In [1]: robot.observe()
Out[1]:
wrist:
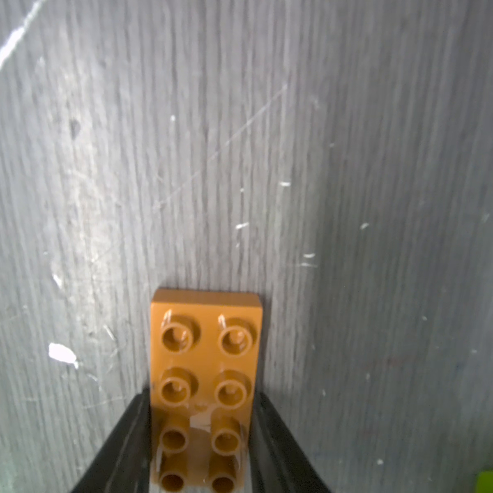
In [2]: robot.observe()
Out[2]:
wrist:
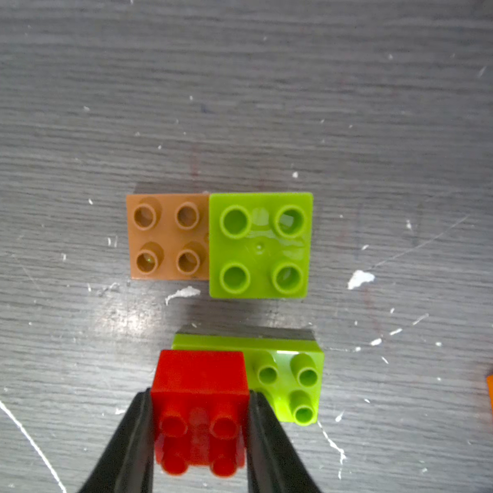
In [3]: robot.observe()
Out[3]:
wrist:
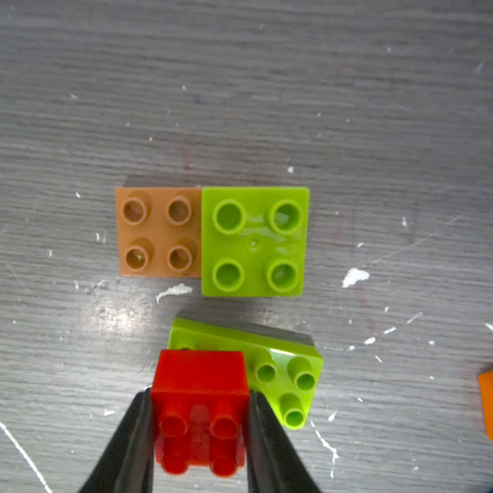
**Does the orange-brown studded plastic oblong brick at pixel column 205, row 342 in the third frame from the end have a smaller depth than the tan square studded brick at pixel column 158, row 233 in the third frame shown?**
Yes

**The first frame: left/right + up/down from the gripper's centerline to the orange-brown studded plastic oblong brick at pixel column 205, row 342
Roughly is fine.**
Left: 2 mm, then up: 31 mm

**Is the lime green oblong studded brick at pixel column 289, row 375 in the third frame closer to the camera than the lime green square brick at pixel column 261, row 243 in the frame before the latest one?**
No

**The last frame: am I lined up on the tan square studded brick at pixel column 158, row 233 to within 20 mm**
No

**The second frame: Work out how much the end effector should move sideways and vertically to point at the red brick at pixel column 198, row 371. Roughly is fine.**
Left: 4 mm, then up: 10 mm

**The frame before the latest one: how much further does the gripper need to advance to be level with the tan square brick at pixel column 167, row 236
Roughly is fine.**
32 mm

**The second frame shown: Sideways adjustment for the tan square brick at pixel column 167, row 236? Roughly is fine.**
Left: 17 mm

